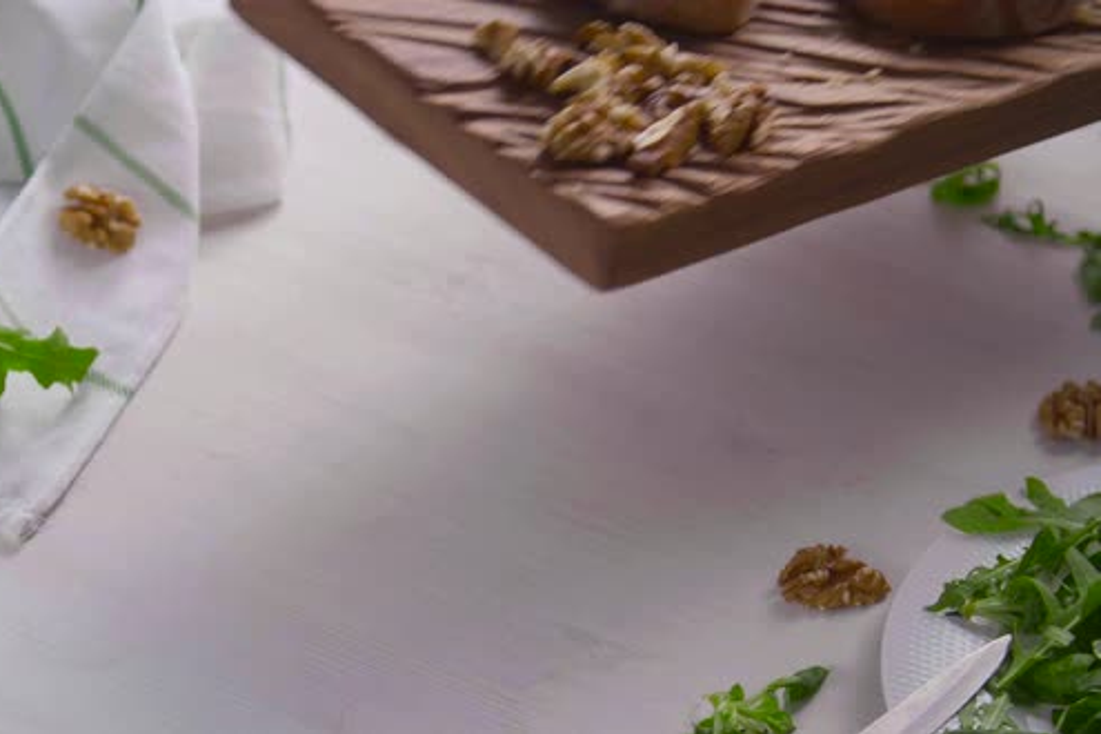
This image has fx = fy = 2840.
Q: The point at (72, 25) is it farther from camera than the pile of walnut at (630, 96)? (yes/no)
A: Yes
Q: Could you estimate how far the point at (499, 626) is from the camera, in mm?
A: About 806mm
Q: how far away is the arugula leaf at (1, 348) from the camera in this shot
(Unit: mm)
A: About 866mm
